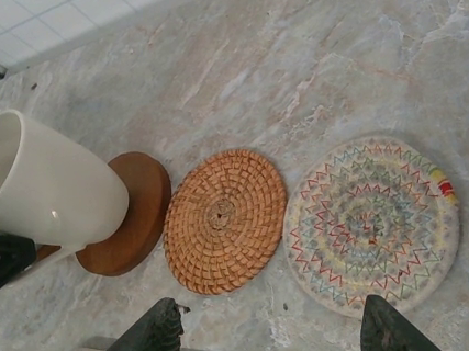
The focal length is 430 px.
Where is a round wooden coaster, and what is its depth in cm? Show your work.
Location: (134, 212)
Edges: (107, 275), (150, 157)
Size in pixels = √((150 − 107)² + (275 − 157)²) = 126 px
Physical size ≈ 10.3 cm
Depth = focal length × physical size / size in pixels = 430 × 10.3 / 126 = 35.2 cm
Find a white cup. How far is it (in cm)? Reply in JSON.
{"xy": [37, 187], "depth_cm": 27.3}
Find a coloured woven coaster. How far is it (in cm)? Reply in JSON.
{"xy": [372, 223], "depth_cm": 24.6}
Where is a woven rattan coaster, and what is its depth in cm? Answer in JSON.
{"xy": [224, 219], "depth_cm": 30.7}
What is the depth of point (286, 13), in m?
0.367
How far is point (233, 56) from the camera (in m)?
0.382
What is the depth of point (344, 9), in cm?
33.3
